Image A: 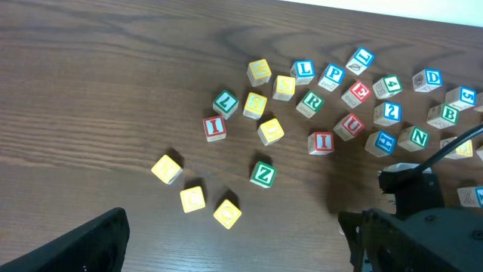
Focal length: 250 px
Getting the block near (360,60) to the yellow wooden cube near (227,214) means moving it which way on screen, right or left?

left

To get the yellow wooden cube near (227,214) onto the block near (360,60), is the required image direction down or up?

up

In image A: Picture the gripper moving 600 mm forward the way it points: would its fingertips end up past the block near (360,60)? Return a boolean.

true

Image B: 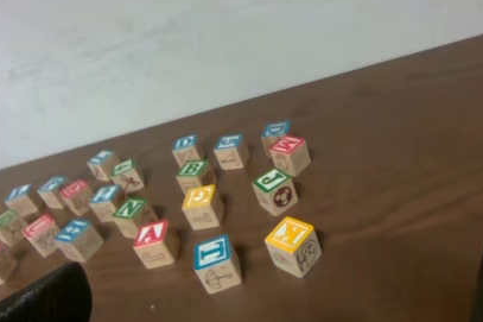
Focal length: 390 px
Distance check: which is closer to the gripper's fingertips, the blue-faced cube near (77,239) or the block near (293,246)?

the block

